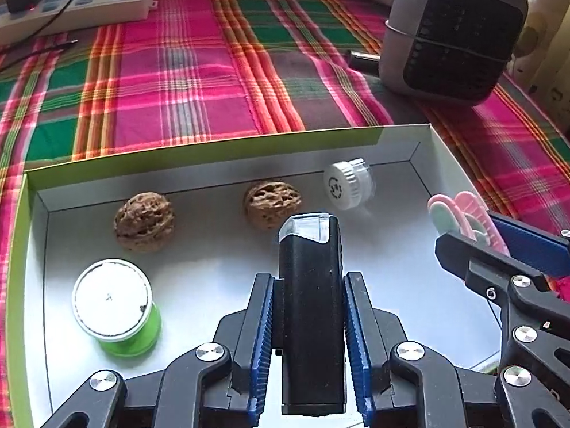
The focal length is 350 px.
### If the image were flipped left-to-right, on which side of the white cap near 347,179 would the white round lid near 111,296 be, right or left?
Right

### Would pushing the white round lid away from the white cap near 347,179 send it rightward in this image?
No

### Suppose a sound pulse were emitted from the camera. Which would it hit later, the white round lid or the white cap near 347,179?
The white cap

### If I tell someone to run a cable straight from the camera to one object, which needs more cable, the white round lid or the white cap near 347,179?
The white cap

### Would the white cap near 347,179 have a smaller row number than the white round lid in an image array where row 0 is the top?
Yes

